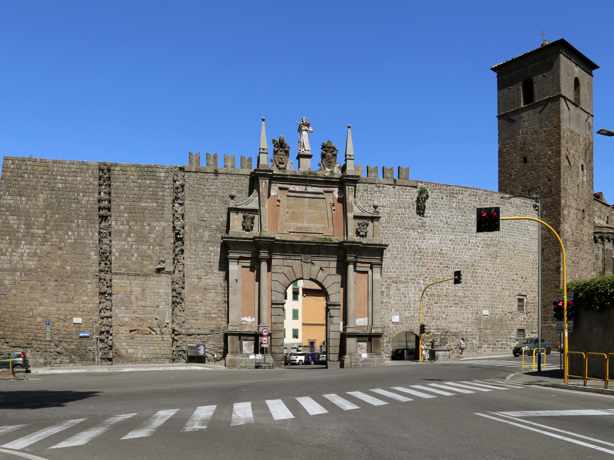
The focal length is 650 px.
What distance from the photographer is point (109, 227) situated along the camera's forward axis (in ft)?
105

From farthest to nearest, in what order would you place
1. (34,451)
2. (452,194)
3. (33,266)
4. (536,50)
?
(536,50)
(452,194)
(33,266)
(34,451)

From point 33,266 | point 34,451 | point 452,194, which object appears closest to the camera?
point 34,451

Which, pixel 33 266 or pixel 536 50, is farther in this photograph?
pixel 536 50

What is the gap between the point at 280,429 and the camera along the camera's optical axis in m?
10.2

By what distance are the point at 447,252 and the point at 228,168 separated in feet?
45.2

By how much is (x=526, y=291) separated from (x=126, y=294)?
24.3 metres

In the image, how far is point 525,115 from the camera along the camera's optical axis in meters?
45.9

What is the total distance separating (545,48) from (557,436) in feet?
134

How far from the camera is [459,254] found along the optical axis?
38365 mm

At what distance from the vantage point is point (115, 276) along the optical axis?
3171 centimetres

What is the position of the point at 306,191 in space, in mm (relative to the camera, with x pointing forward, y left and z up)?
(34344, 9, 2064)

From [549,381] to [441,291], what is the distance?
55.4 feet

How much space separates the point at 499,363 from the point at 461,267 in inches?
338

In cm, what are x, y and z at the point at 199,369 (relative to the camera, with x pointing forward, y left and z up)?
(2854, 472, -618)

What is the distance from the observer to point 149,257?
32175 mm

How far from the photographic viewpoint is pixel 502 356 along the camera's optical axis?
37.8 metres

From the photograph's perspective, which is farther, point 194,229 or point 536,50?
point 536,50

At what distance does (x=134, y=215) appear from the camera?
106 ft

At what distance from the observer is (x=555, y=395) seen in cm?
1611

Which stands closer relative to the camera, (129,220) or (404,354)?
(129,220)

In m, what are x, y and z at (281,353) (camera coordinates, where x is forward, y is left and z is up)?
(32.96, 1.30, -6.31)

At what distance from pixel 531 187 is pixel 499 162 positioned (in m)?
3.67
